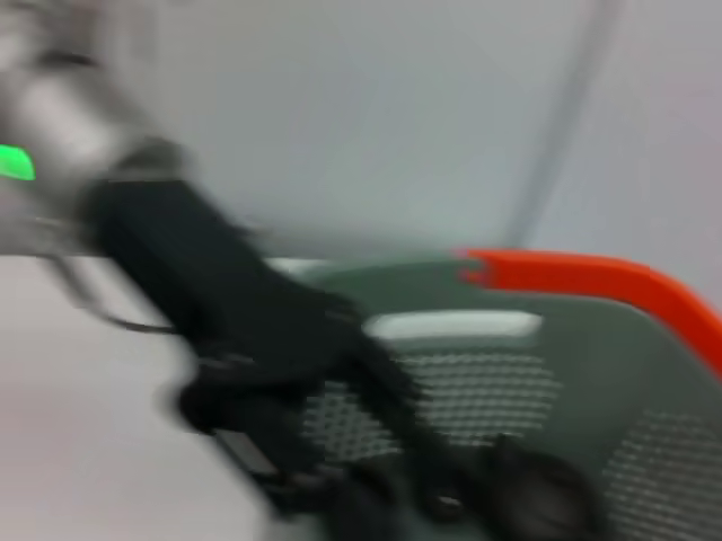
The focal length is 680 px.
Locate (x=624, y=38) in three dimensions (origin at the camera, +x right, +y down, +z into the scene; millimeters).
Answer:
(193, -177, 519)

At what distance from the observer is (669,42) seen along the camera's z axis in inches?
18.88

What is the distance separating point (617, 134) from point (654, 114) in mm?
39

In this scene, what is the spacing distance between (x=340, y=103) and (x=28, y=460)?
1.161 feet

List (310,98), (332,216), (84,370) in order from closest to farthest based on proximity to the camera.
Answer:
(84,370) < (310,98) < (332,216)

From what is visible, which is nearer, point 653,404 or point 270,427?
point 270,427

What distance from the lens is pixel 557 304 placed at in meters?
0.403

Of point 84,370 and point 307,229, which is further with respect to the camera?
point 307,229

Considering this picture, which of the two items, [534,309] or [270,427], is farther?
[534,309]

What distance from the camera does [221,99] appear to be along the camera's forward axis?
0.558 metres

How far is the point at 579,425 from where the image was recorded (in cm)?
44.5

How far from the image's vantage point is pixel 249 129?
22.82 inches

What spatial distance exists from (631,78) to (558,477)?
0.296 meters

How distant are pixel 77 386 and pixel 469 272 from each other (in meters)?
0.296

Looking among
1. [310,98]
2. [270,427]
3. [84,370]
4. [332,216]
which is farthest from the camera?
[332,216]

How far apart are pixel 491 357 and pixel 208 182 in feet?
1.040

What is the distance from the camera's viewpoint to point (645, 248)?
20.32 inches

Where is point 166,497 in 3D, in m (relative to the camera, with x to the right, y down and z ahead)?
(-0.128, 0.142, 0.439)

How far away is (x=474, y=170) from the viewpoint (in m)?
0.647

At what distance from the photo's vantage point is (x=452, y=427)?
457 mm

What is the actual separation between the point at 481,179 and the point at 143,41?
1.052 ft

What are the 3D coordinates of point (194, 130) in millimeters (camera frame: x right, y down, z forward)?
(-144, -121, 573)

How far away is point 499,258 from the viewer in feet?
1.259
